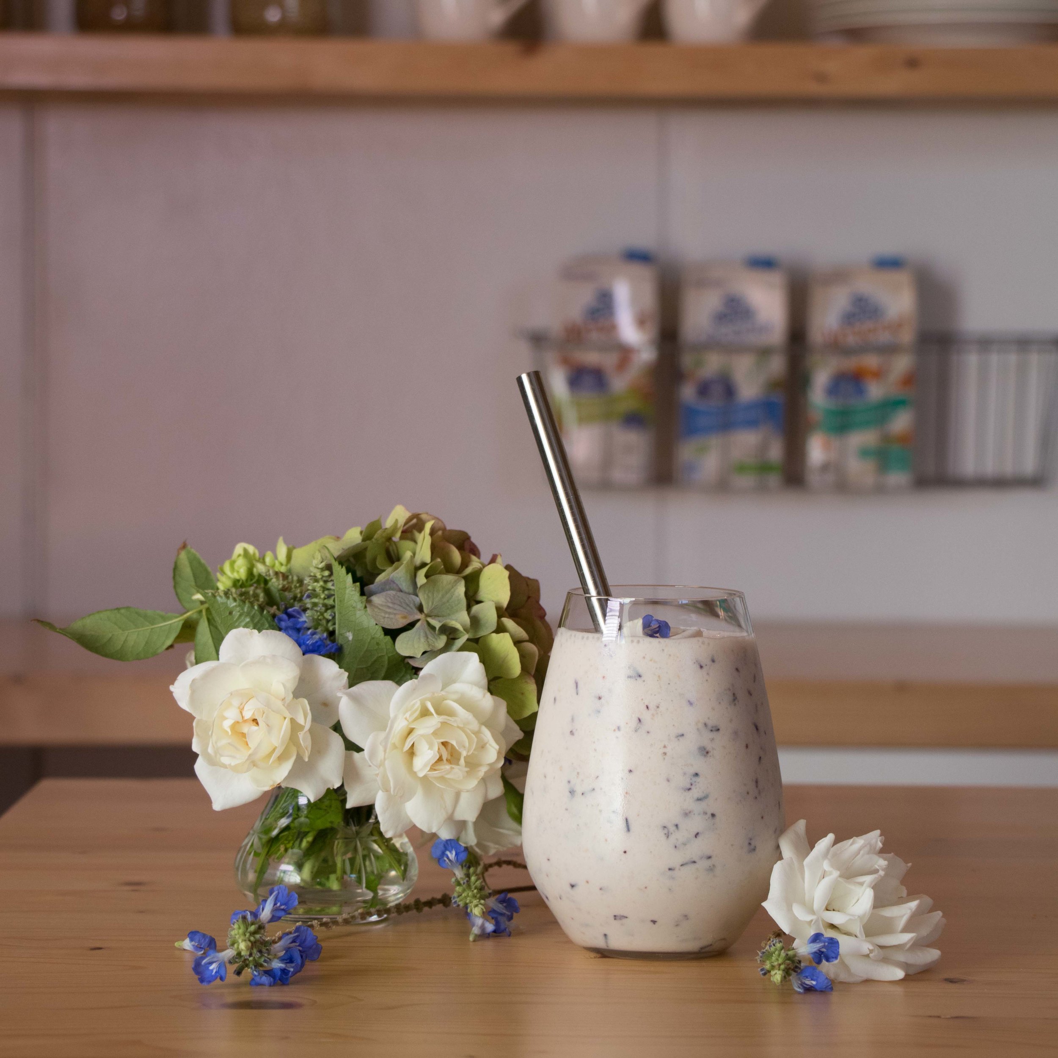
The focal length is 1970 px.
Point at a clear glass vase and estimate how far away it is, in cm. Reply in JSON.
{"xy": [326, 857], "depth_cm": 71.1}
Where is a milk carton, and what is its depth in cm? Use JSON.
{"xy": [606, 367], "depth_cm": 149.8}
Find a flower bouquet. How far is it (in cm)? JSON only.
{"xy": [350, 701], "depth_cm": 67.9}
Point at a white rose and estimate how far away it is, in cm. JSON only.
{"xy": [428, 746], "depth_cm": 67.3}
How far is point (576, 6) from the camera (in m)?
1.398
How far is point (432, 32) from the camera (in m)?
1.414
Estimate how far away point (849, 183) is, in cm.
155.2
